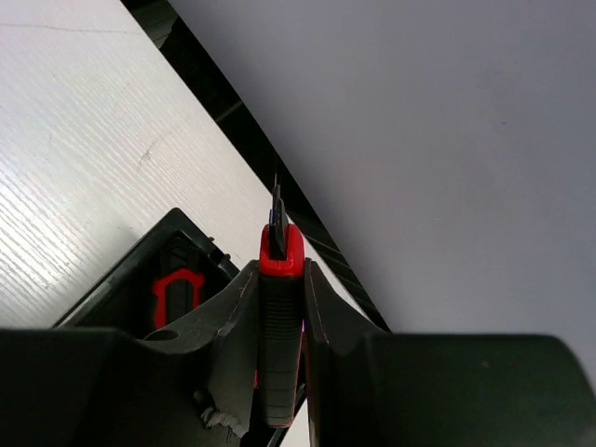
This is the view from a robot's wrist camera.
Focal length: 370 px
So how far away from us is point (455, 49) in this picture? 8.4in
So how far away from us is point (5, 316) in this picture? 7.9in
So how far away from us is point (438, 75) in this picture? 9.0in
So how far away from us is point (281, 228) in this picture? 5.2in
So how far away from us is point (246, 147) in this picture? 13.6in
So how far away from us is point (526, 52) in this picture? 7.6in
